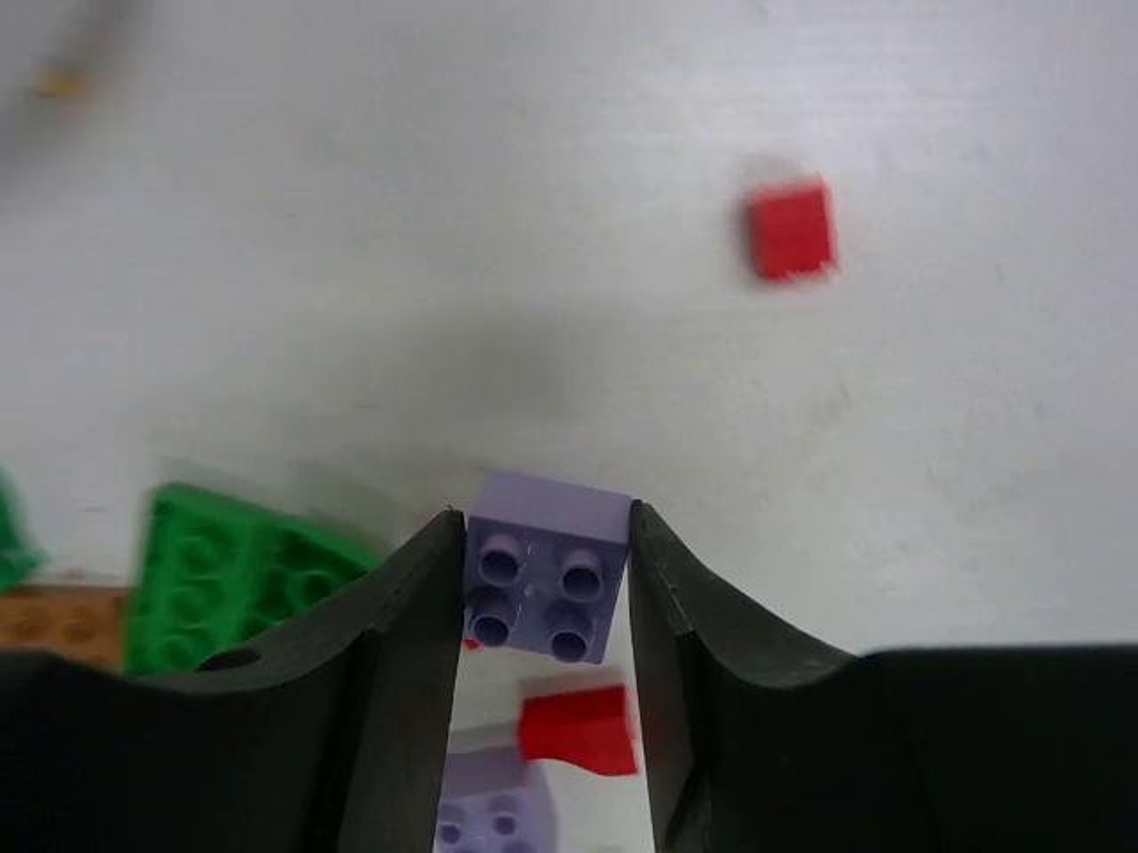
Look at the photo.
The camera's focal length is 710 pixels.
Set the gripper width for the red lego seen at 578,729: how wide is it? No need to be exact.
19mm
Which sits further from the lens, the light purple lego seen at 546,541 or the red lego seen at 578,729?
[A] the light purple lego [B] the red lego
B
How wide is the light purple lego seen at 546,541, for grasping purposes?
[A] 57mm [B] 29mm [C] 110mm
B
In the real world, how long is the red lego seen at 578,729?
[A] 46mm [B] 30mm
B
